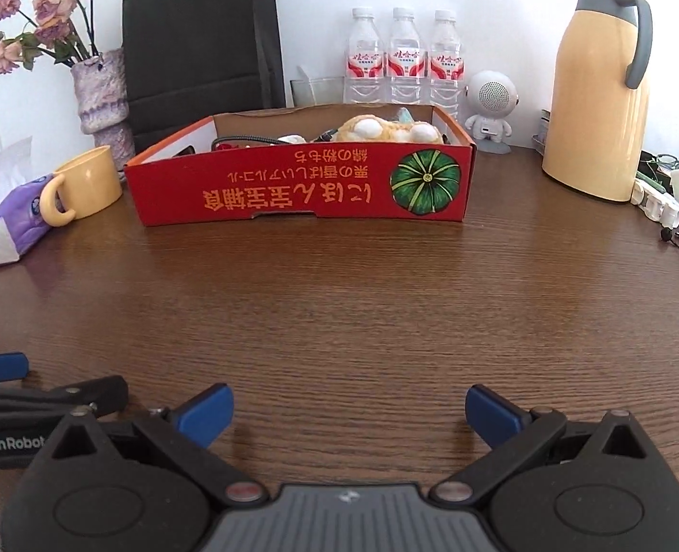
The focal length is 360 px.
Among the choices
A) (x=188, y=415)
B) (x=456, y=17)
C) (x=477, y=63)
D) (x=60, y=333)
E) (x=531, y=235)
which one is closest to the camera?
(x=188, y=415)

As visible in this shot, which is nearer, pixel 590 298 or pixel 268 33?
pixel 590 298

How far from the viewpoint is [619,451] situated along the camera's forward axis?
0.061m

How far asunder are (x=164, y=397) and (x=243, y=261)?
125 mm

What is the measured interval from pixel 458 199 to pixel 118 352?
282 mm

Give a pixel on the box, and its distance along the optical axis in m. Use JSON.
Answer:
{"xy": [300, 186], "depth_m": 0.295}

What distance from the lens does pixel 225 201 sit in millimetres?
309

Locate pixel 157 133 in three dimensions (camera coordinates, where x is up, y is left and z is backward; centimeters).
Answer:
(24.3, 30.4, -50.9)

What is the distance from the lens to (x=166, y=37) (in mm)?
415

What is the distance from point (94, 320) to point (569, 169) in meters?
0.528

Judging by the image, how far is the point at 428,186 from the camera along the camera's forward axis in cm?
28.2

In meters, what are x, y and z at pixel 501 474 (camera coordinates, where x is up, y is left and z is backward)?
(-0.038, -0.032, -0.056)

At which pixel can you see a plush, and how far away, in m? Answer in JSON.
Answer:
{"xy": [388, 131], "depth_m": 0.299}

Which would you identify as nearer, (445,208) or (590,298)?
(590,298)

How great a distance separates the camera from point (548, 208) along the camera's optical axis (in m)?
0.329

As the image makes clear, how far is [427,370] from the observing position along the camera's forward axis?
0.172 m

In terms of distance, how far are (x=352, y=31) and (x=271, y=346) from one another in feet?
1.626

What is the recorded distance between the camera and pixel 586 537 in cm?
3.3

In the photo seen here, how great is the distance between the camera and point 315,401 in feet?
0.528
